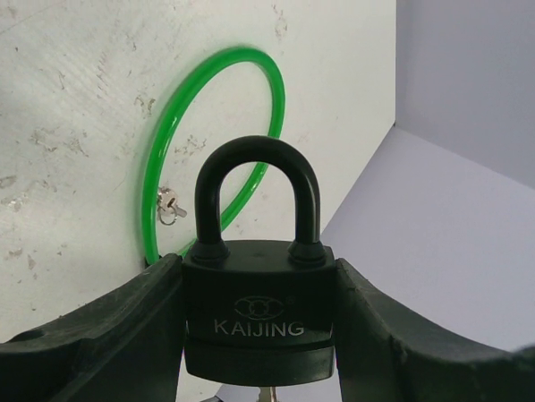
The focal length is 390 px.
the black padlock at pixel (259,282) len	3.4 in
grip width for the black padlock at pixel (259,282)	2.0 in
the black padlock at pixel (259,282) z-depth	5.0 in
